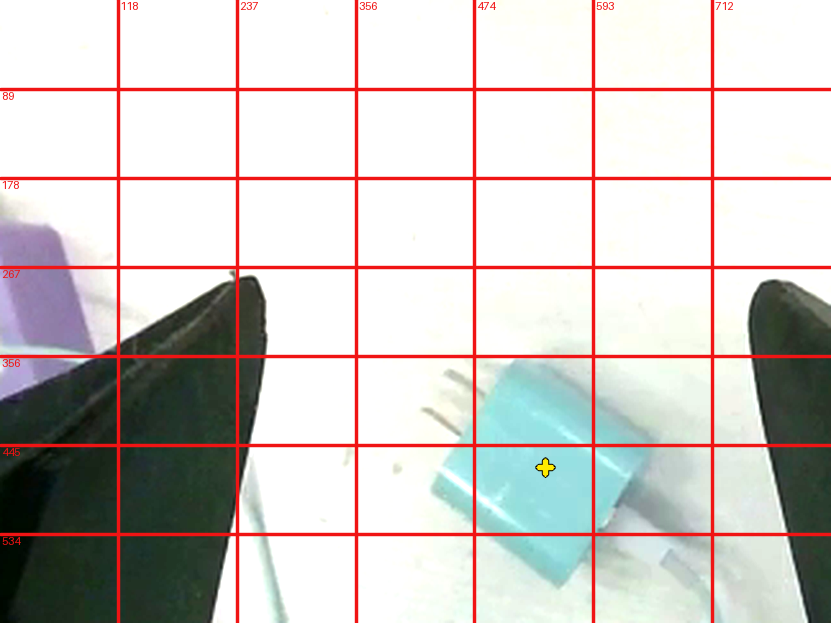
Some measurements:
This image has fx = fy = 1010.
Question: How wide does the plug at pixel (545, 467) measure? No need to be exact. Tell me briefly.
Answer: Probably around 0.04 metres.

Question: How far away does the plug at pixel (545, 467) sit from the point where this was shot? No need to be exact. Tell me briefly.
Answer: Approximately 0.25 metres.

